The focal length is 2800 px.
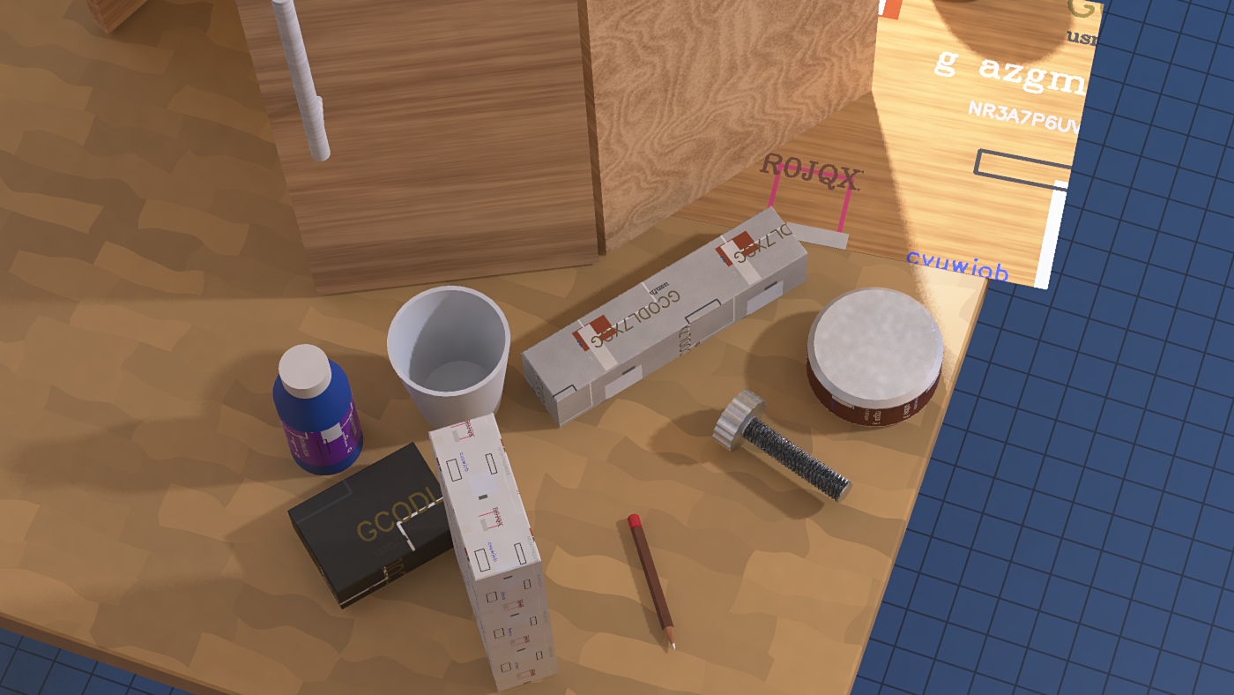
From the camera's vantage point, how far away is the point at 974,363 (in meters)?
2.64

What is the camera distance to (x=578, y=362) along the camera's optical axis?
1744mm

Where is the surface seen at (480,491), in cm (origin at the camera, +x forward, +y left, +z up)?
(155.2, 7.5, -8.0)

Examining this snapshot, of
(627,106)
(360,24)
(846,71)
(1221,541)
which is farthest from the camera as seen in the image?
(1221,541)

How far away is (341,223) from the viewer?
5.682ft

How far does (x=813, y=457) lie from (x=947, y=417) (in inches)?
35.87

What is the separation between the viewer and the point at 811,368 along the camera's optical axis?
174.6 cm

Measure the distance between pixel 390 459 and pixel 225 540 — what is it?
0.12m

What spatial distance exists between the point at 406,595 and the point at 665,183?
31.2cm

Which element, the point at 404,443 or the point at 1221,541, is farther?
the point at 1221,541

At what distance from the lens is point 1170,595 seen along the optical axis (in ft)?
8.30

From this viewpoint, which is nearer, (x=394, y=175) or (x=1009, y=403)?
(x=394, y=175)

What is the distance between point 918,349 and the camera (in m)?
1.74

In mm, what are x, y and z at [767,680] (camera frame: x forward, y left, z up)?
(1688, -91, -201)

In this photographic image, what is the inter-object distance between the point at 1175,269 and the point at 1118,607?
353 mm

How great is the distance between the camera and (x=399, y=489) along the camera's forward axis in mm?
1721

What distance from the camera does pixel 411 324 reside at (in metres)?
1.73

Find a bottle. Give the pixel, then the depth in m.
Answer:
(317, 411), 1.685 m
